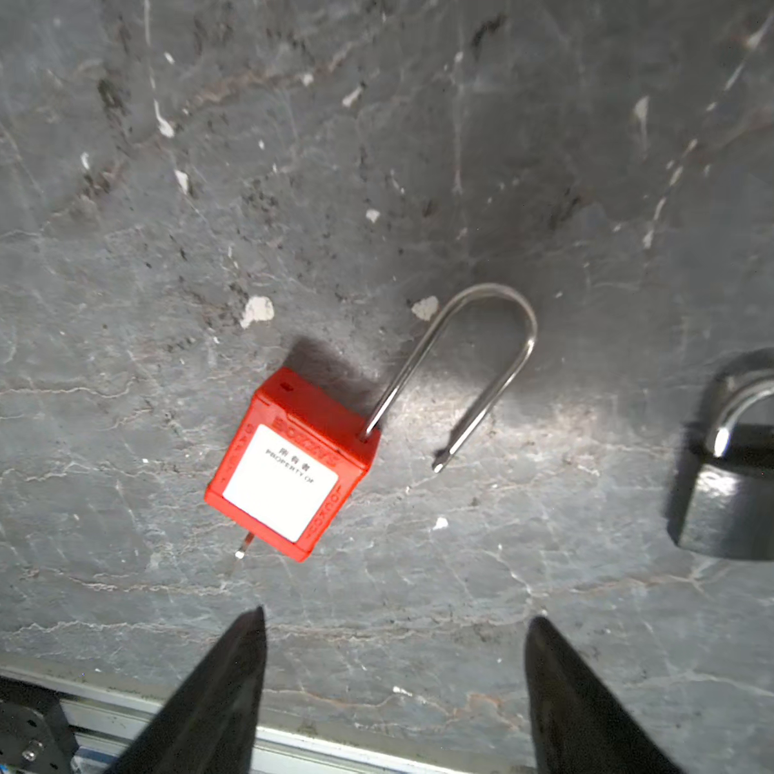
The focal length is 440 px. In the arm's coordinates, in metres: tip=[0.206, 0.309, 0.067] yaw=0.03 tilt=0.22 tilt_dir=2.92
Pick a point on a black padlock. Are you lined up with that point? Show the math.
Black padlock: pixel (754, 489)
Spot straight below the gripper: (425, 475)
Error right in the image: about 0.089 m
Error up in the image: about 0.015 m, after correcting for the viewing angle (in raw pixels, the point is below the landing spot)
Image right, in the arm's axes = (cos(yaw), sin(yaw)) = (cos(0.03), sin(0.03)) = (1.000, 0.030)
Image up, in the arm's axes = (-sin(yaw), cos(yaw)) = (-0.030, 1.000)
Move = error right * image right + error up * image up = 0.089 * (1.000, 0.030) + 0.015 * (-0.030, 1.000) = (0.089, 0.018) m
Target = tip + move = (0.206, 0.309) + (0.089, 0.018) = (0.295, 0.327) m
Distance to move = sqrt(0.089^2 + 0.018^2) = 0.091 m
Lined up (within 0.02 m)? 0.091 >= 0.02, so no
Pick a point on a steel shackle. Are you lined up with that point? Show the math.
Steel shackle: pixel (531, 330)
Spot straight below the gripper: (425, 475)
Error right in the image: about 0.028 m
Error up in the image: about 0.049 m
Image right, in the arm's axes = (cos(yaw), sin(yaw)) = (cos(0.03), sin(0.03)) = (1.000, 0.030)
Image up, in the arm's axes = (-sin(yaw), cos(yaw)) = (-0.030, 1.000)
Move = error right * image right + error up * image up = 0.028 * (1.000, 0.030) + 0.049 * (-0.030, 1.000) = (0.027, 0.050) m
Target = tip + move = (0.206, 0.309) + (0.027, 0.050) = (0.233, 0.359) m
Distance to move = sqrt(0.027^2 + 0.050^2) = 0.057 m
Lined up (within 0.02 m)? 0.057 >= 0.02, so no
